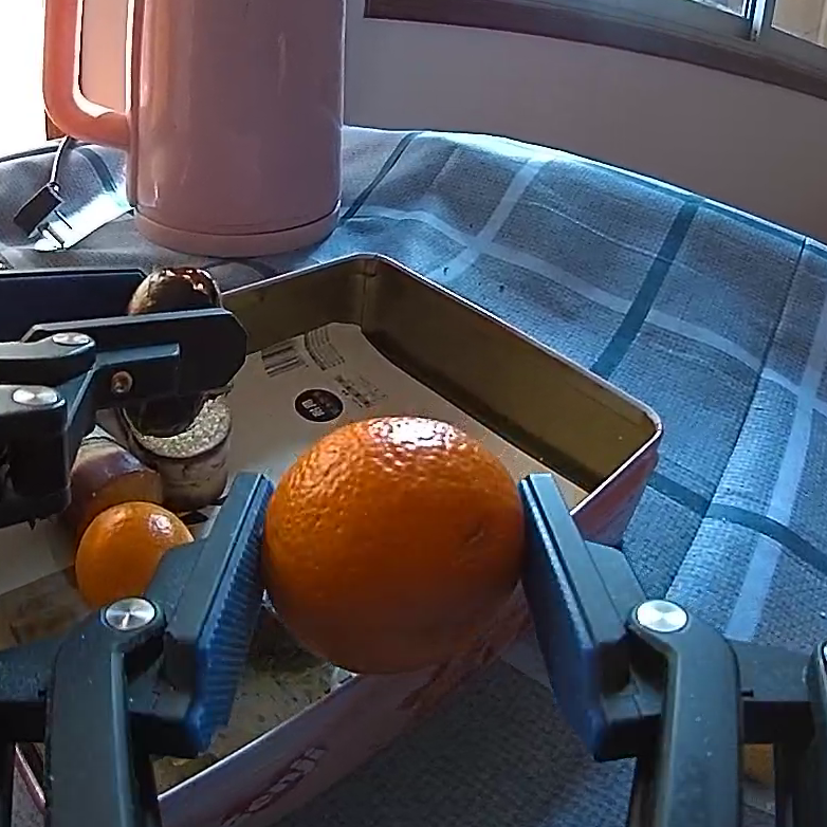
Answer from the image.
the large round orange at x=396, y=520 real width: 4.2 cm.
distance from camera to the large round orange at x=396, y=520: 9.3 cm.
